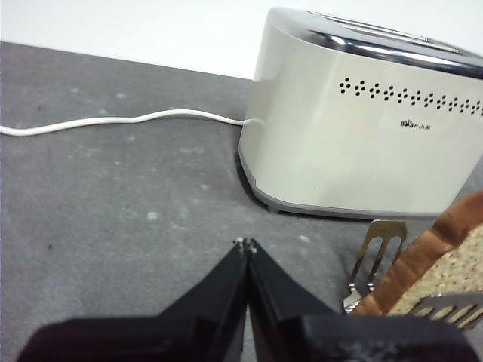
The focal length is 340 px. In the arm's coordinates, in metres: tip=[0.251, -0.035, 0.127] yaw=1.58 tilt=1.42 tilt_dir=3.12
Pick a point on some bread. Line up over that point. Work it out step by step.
Bread: at (441, 263)
Where the gripper would land: below the image
Error right in the image ≈ 0.117 m
Error up in the image ≈ 0.043 m
Image right, in the arm's axes = (cos(yaw), sin(yaw)) = (cos(1.58), sin(1.58)) = (-0.009, 1.000)
Image up, in the arm's axes = (-sin(yaw), cos(yaw)) = (-1.000, -0.009)
Move = error right × image right + error up × image up = 0.117 × (-0.009, 1.000) + 0.043 × (-1.000, -0.009) = (-0.044, 0.117) m
Target = tip + move = (0.251, -0.035) + (-0.044, 0.117) = (0.207, 0.082) m
Length of the move = √((-0.044)² + 0.117²) = 0.125 m
Already lined up (within 0.02 m)? 0.125 ≥ 0.02, so no
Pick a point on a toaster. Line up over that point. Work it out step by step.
Toaster: at (363, 128)
Where the gripper would land: below the image
Error right in the image ≈ 0.104 m
Error up in the image ≈ 0.183 m
Image right, in the arm's axes = (cos(yaw), sin(yaw)) = (cos(1.58), sin(1.58)) = (-0.009, 1.000)
Image up, in the arm's axes = (-sin(yaw), cos(yaw)) = (-1.000, -0.009)
Move = error right × image right + error up × image up = 0.104 × (-0.009, 1.000) + 0.183 × (-1.000, -0.009) = (-0.184, 0.102) m
Target = tip + move = (0.251, -0.035) + (-0.184, 0.102) = (0.067, 0.067) m
Length of the move = √((-0.184)² + 0.102²) = 0.210 m
Already lined up (within 0.02 m)? 0.210 ≥ 0.02, so no
